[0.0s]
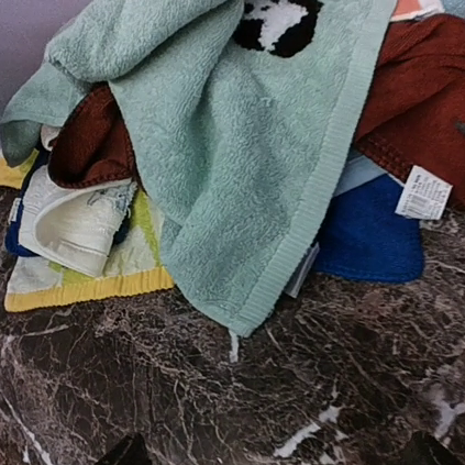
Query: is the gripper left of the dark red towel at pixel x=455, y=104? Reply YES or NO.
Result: YES
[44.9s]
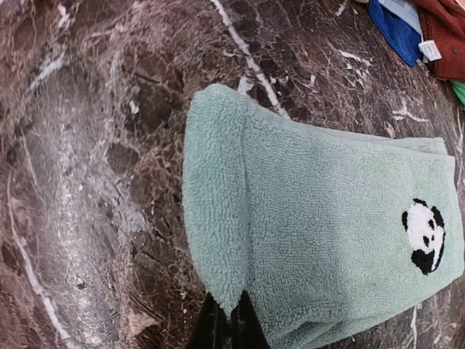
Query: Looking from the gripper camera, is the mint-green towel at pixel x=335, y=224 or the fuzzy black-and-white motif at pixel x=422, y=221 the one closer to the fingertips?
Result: The mint-green towel
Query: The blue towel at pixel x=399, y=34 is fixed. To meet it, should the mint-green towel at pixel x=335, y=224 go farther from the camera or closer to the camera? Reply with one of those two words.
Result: Farther
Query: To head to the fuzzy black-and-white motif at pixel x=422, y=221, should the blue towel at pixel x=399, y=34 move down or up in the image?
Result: Down
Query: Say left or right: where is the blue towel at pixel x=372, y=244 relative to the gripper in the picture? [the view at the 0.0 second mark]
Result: Right
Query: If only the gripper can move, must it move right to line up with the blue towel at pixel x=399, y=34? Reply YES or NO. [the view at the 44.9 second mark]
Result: YES
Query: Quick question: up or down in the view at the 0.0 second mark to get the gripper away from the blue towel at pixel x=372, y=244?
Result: Down
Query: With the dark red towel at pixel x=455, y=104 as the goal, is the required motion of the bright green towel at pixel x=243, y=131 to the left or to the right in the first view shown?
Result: Right
